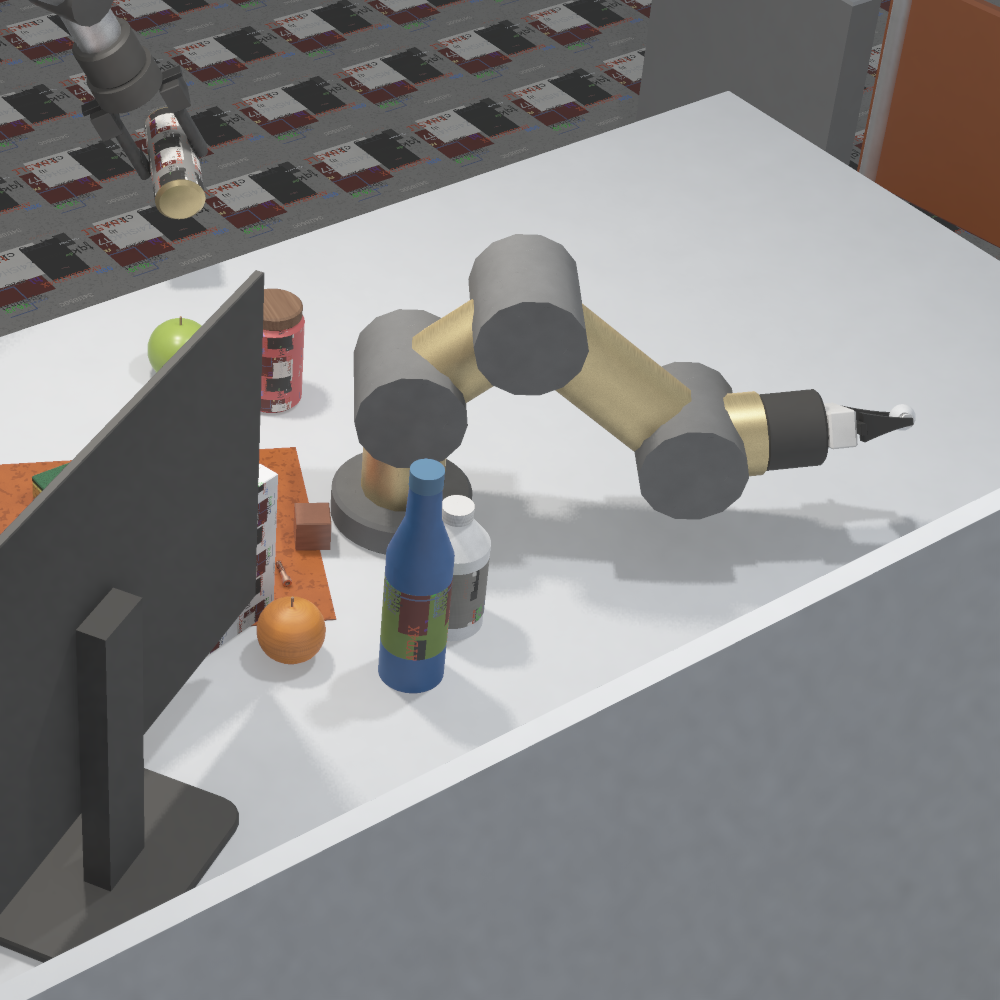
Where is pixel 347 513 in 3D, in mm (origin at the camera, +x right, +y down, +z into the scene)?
(-146, 13, 2351)

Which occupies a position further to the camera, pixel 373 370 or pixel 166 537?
pixel 373 370

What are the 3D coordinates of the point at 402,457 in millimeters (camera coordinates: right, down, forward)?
(-91, -40, 2294)

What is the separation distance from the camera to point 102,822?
1.933 metres

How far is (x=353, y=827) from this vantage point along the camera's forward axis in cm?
168.7

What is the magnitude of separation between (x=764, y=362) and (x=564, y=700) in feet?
1.983

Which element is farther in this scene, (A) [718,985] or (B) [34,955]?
(A) [718,985]

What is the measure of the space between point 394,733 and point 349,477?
325 mm

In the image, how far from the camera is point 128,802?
1.955 metres

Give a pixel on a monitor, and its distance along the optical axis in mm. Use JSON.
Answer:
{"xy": [124, 641], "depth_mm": 1847}

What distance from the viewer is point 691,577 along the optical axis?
2369mm

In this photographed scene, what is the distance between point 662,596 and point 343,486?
32.6cm

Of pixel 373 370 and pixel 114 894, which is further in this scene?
pixel 373 370

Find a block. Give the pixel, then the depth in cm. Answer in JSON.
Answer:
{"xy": [312, 526], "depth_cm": 233.1}

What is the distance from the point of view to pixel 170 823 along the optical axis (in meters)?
2.043

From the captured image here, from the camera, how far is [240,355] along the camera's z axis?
196.1cm

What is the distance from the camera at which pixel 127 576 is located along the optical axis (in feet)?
6.178

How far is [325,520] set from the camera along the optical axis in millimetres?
2335

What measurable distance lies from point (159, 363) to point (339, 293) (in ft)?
0.884
